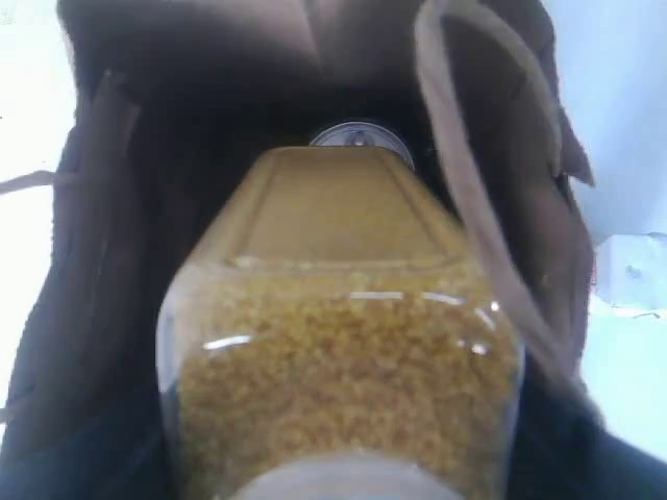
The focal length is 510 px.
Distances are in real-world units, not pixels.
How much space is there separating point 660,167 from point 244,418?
0.425 metres

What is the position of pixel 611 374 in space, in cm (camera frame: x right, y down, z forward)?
(20.3, 10.7, 37.6)

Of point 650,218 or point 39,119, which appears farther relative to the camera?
point 39,119

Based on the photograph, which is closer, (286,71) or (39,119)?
(286,71)

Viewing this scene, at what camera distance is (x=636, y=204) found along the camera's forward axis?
392 mm

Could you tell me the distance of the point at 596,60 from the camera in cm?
41.7

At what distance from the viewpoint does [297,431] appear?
6.6 centimetres

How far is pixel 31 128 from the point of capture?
1.558ft

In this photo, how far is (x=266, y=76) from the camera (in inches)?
10.10

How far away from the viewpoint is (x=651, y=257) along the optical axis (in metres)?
0.289

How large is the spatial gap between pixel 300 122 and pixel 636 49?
292 millimetres

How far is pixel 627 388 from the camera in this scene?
1.223ft

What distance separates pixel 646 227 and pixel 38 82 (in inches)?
21.00

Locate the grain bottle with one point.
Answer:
(340,345)

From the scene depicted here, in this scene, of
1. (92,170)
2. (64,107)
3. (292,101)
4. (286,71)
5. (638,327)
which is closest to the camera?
(92,170)

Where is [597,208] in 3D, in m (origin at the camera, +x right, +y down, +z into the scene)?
(0.203, -0.014, 0.396)

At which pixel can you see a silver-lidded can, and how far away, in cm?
(360,134), 29.9 cm

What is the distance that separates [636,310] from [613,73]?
218 millimetres

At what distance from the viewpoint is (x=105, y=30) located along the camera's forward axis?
203 mm
